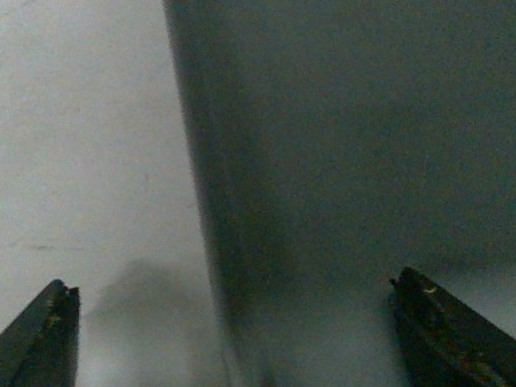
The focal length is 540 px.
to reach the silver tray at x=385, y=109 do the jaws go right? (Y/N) Y
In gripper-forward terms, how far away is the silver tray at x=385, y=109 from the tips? about 2.0 inches
